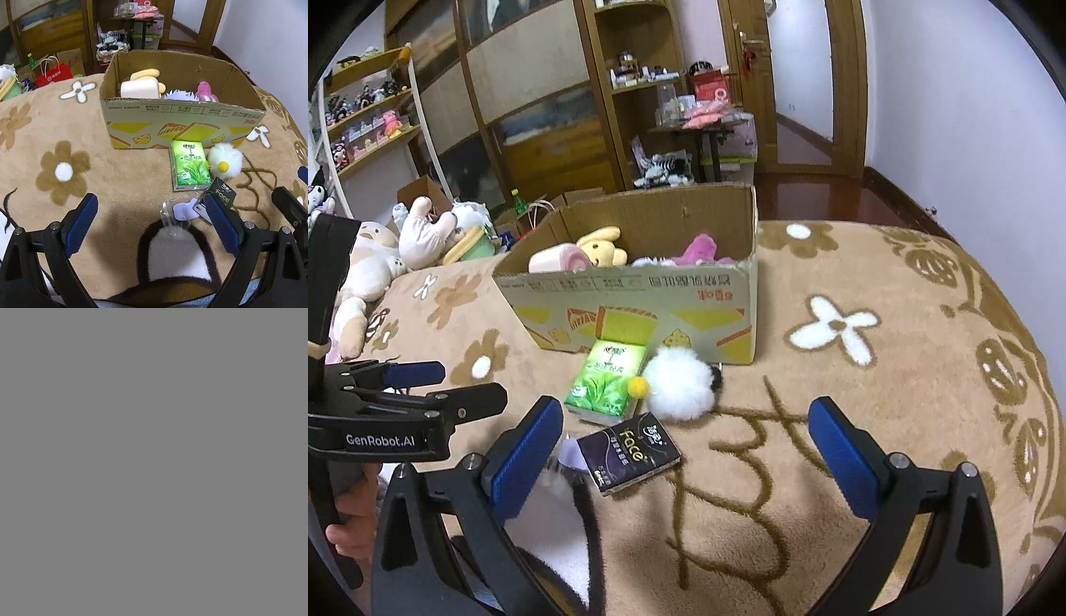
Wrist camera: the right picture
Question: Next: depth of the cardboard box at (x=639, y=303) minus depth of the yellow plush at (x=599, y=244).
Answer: -9.9 cm.

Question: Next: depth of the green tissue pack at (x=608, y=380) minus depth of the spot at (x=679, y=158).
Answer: -108.7 cm.

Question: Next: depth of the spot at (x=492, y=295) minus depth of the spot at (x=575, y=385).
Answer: 18.9 cm.

